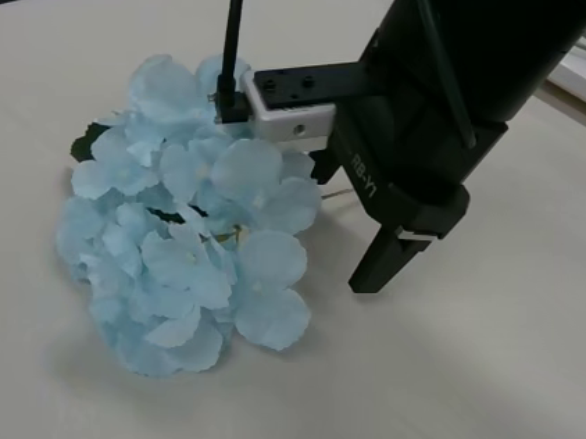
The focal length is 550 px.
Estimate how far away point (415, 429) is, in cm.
32.0
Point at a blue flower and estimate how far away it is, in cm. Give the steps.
Location: (264, 309)
Endpoints: (269, 347), (277, 232)
Apparent size = sqrt((277 - 269)^2 + (347 - 232)^2) = 115 px
Real size: about 6.3 cm
Distance = focal length * real size / apparent size = 550 * 6.3 / 115 = 30.1 cm
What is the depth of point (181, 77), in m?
0.284
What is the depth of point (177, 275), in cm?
27.2
